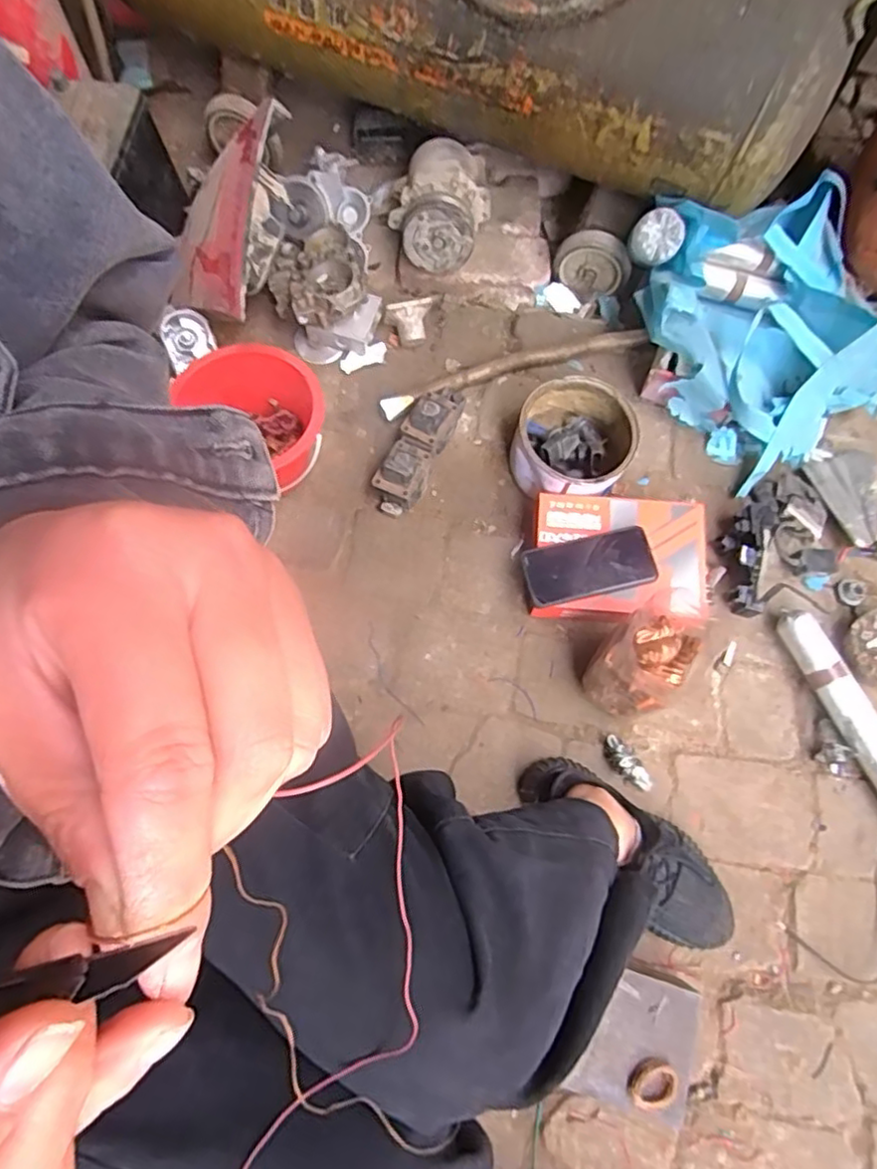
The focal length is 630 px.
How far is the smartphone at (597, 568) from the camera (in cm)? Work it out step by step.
Edge pixels: (523, 582), (651, 553)
Actual size parallel to the image plane ≈ 16.3 cm
Size in the image = √((651 − 523)² + (582 − 553)²) = 131 px
Distance = focal length × actual size ÷ size in the image = 630 × 16.3 ÷ 131 = 78.4 cm
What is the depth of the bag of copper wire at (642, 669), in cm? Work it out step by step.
Edge pixels: (664, 616), (615, 715)
Actual size parallel to the image plane ≈ 12.8 cm
Size in the image = √((664 − 615)² + (715 − 616)²) = 110 px
Distance = focal length × actual size ÷ size in the image = 630 × 12.8 ÷ 110 = 73.3 cm
